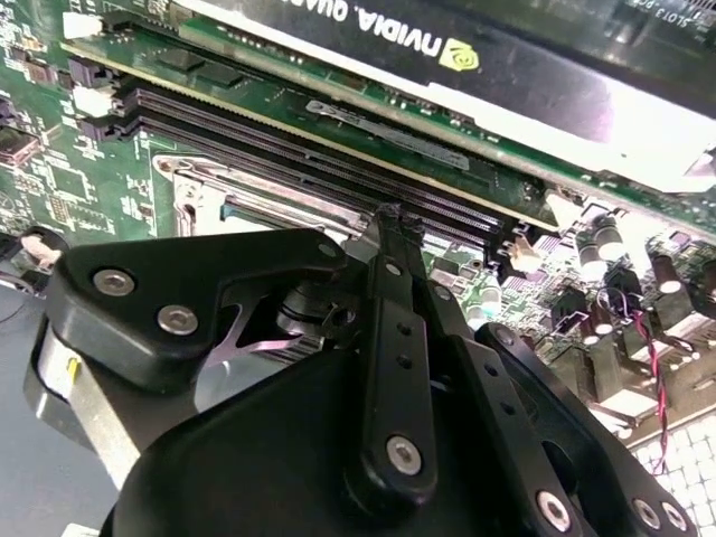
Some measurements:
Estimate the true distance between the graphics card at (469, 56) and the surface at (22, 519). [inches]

9.5

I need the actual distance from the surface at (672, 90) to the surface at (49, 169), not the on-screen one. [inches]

8.5

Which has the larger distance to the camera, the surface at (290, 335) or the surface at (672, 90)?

surface at (290, 335)

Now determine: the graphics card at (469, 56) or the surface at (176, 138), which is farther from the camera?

surface at (176, 138)

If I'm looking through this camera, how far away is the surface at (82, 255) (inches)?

2.9

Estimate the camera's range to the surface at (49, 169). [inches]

7.3

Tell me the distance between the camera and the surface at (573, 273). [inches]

6.5

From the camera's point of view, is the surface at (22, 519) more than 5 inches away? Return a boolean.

true

